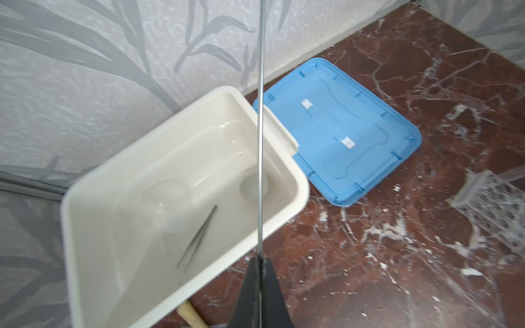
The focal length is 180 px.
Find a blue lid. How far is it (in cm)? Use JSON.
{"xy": [356, 139], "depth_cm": 41.8}
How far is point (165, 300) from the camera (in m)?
0.212
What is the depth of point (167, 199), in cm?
42.3
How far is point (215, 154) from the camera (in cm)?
41.2
